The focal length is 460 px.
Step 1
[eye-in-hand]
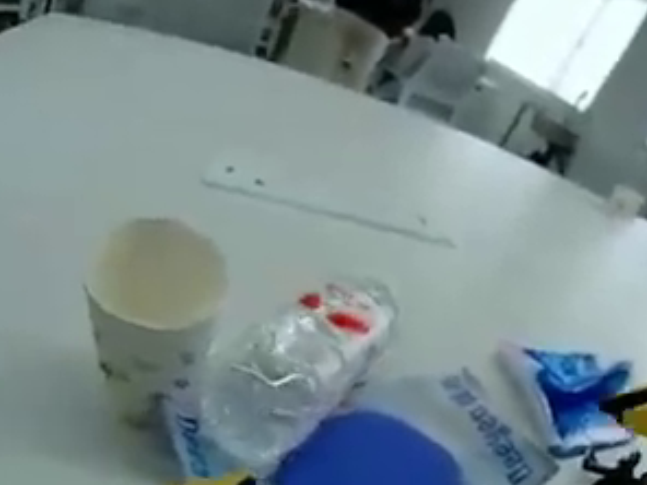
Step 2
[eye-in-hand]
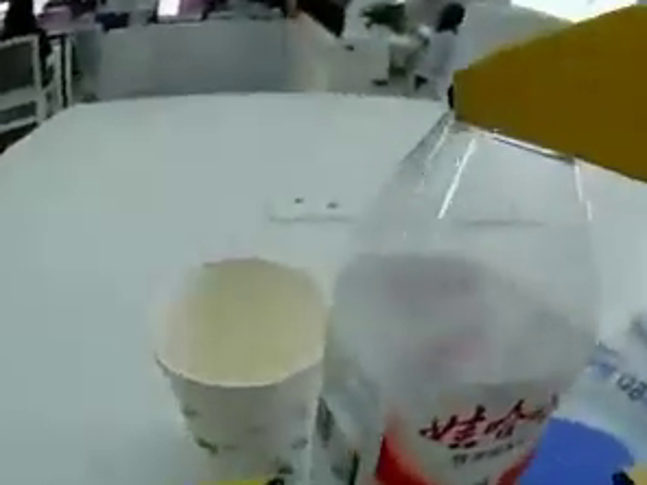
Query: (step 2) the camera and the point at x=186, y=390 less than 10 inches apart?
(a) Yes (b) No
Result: a
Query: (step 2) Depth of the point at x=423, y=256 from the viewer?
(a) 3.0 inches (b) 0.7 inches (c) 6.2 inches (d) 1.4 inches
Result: a
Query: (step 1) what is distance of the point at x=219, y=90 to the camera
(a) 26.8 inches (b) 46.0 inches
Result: a
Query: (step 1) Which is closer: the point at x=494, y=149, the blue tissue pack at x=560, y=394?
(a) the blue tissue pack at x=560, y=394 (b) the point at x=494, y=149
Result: a
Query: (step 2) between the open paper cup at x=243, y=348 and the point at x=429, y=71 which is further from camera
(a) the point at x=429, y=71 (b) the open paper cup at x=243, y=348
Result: a
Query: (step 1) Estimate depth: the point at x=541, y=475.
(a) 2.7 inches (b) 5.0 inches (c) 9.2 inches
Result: c
